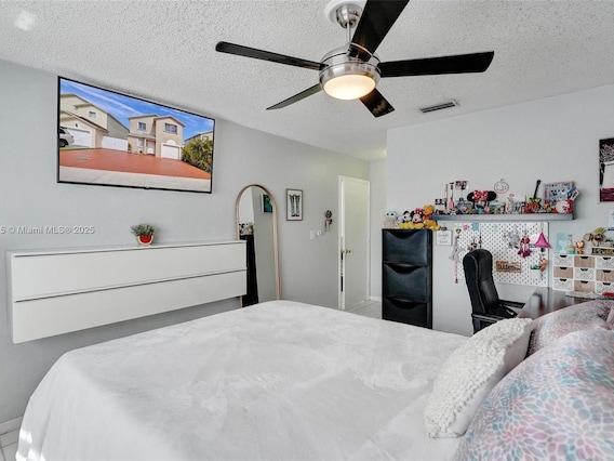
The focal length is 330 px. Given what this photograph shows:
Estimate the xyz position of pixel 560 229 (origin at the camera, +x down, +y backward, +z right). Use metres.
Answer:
(0.00, -2.87, 2.19)

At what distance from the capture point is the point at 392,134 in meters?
3.86

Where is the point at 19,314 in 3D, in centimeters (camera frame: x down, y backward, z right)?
(52, -200, -179)

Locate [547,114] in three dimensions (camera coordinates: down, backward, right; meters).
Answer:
(-1.03, -2.92, 2.12)

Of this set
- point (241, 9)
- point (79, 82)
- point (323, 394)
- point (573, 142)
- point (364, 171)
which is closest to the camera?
point (323, 394)

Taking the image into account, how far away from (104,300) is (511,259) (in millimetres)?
3481

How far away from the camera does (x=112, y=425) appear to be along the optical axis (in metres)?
1.04

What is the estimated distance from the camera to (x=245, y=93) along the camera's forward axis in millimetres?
2759

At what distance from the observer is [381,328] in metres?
1.94

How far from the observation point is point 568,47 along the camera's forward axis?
81.9 inches

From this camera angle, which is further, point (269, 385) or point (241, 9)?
point (241, 9)

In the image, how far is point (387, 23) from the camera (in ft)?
4.37

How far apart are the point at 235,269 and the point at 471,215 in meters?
2.41

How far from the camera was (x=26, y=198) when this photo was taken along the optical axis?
7.39ft

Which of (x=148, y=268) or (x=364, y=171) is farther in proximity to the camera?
(x=364, y=171)

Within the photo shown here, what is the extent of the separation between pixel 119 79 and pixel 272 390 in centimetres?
251

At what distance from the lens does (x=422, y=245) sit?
3516 millimetres

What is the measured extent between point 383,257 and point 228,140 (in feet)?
7.04

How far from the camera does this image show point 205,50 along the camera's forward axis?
208 cm

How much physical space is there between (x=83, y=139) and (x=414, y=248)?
318cm

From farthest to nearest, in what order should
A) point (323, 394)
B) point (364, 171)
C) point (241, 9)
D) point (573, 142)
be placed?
point (364, 171), point (573, 142), point (241, 9), point (323, 394)

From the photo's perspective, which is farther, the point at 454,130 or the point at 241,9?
the point at 454,130

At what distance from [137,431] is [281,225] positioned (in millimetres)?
3232
